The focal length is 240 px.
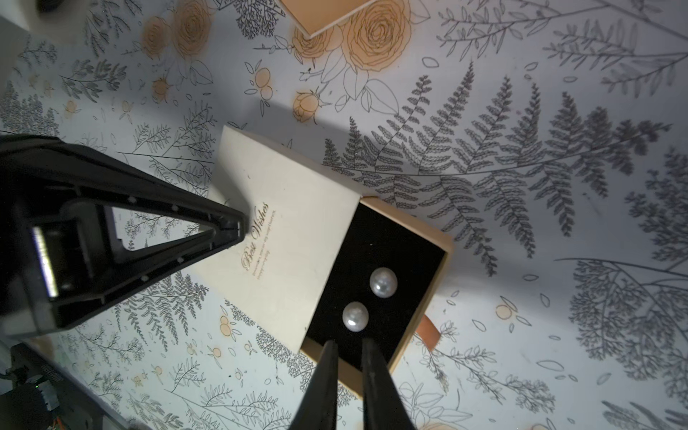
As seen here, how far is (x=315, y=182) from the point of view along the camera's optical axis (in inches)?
4.69

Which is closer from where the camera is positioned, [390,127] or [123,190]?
[123,190]

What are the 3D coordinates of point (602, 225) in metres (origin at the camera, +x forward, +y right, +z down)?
(0.110, 0.117, 0.003)

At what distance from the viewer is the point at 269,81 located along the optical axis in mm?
163

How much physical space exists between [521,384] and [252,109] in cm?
22.5

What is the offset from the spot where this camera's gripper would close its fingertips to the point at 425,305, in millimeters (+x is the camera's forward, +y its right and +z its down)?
(13, 35, -14)

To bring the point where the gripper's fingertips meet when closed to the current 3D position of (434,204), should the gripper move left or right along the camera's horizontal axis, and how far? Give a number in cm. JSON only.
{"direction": "right", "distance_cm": 4.8}

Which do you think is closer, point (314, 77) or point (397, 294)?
point (397, 294)

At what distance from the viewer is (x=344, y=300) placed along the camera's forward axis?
127 millimetres

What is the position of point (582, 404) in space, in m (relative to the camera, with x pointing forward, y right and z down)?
(0.120, 0.117, 0.087)

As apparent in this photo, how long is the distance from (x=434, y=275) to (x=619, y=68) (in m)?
0.114

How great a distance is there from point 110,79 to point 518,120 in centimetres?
32.5

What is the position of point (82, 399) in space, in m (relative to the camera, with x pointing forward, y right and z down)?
(0.287, -0.316, 0.202)

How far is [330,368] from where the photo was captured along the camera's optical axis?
0.078 meters

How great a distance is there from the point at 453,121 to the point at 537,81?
1.50 inches

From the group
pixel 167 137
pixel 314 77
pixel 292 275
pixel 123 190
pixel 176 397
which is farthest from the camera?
pixel 176 397

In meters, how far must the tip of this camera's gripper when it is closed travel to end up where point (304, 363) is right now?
0.099

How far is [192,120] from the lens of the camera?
0.190 m

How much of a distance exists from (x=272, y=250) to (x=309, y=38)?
12.3 centimetres

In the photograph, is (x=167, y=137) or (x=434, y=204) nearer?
(x=434, y=204)

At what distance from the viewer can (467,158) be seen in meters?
0.127

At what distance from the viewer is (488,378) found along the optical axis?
0.134 meters

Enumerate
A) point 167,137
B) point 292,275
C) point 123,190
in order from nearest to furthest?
point 123,190, point 292,275, point 167,137

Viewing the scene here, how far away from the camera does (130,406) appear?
0.857ft

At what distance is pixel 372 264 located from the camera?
118 millimetres

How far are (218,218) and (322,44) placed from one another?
0.376 ft

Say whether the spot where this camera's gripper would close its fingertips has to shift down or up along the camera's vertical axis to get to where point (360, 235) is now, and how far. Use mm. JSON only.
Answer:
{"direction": "up", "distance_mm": 42}
